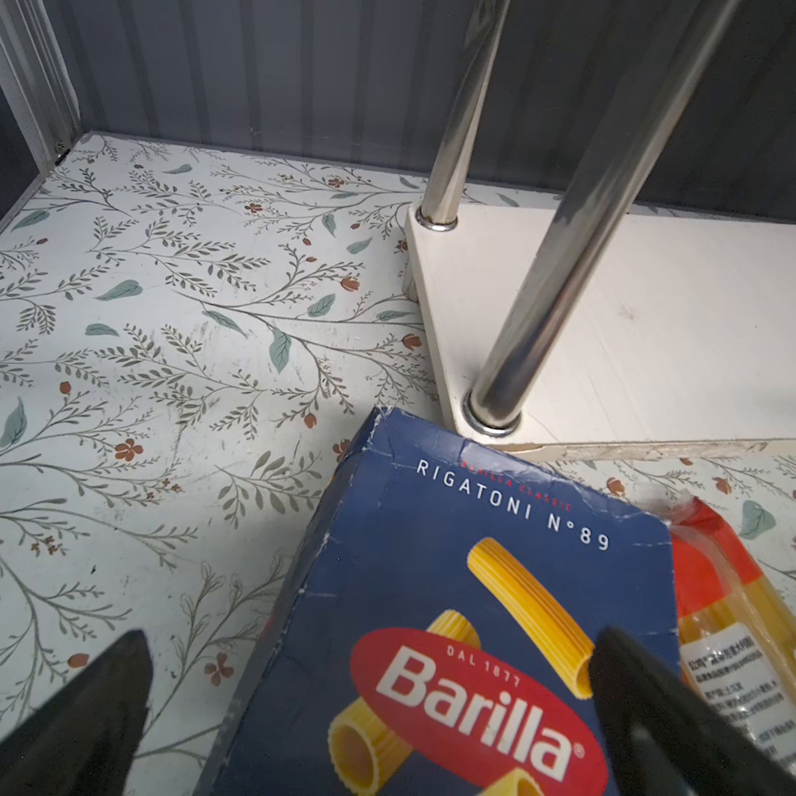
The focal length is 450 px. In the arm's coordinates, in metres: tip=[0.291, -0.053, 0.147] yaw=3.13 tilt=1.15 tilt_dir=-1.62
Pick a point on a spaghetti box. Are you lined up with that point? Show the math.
Spaghetti box: at (416, 684)
Going straight down, the gripper lands at: (347, 703)
Error right in the image ≈ 0.024 m
Error up in the image ≈ 0.005 m
Image right, in the arm's axes = (cos(yaw), sin(yaw)) = (cos(3.13), sin(3.13)) = (-1.000, 0.012)
Image up, in the arm's axes = (-sin(yaw), cos(yaw)) = (-0.012, -1.000)
Move = error right × image right + error up × image up = 0.024 × (-1.000, 0.012) + 0.005 × (-0.012, -1.000) = (-0.024, -0.005) m
New position = tip + move = (0.291, -0.053) + (-0.024, -0.005) = (0.267, -0.058) m
Length of the move = √((-0.024)² + (-0.005)²) = 0.025 m
Lined up (within 0.02 m)? 0.025 ≥ 0.02, so no
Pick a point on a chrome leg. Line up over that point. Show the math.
Chrome leg: at (659, 81)
Going straight down, the gripper lands at: (347, 703)
Error right in the image ≈ 0.070 m
Error up in the image ≈ 0.112 m
Image right, in the arm's axes = (cos(yaw), sin(yaw)) = (cos(3.13), sin(3.13)) = (-1.000, 0.012)
Image up, in the arm's axes = (-sin(yaw), cos(yaw)) = (-0.012, -1.000)
Move = error right × image right + error up × image up = 0.070 × (-1.000, 0.012) + 0.112 × (-0.012, -1.000) = (-0.071, -0.111) m
New position = tip + move = (0.291, -0.053) + (-0.071, -0.111) = (0.220, -0.164) m
Length of the move = √((-0.071)² + (-0.111)²) = 0.132 m
Lined up before moving (within 0.02 m)? 0.132 ≥ 0.02, so no
